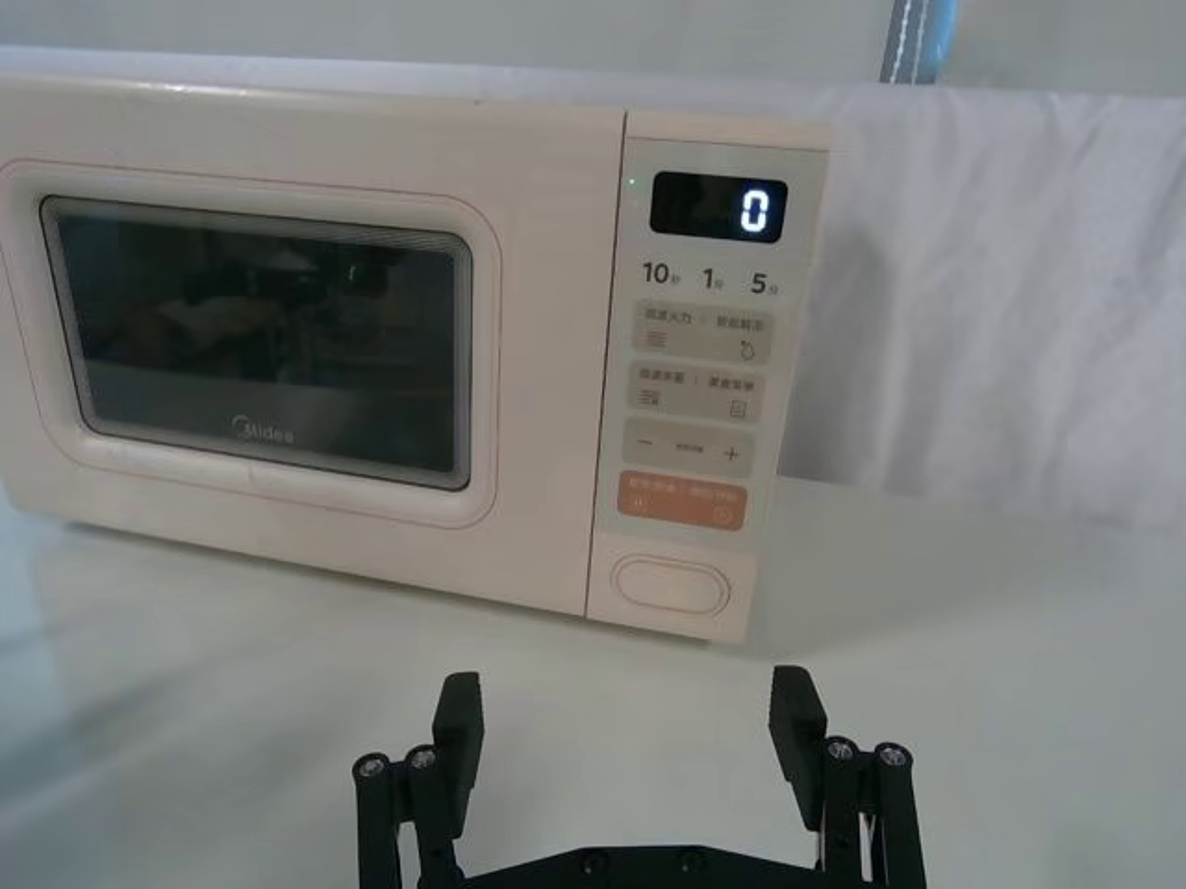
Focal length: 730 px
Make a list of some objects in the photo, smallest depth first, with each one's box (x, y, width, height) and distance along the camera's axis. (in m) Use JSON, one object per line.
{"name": "white microwave oven", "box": [0, 50, 828, 589], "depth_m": 0.330}
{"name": "white cloth", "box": [780, 87, 406, 443], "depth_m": 0.589}

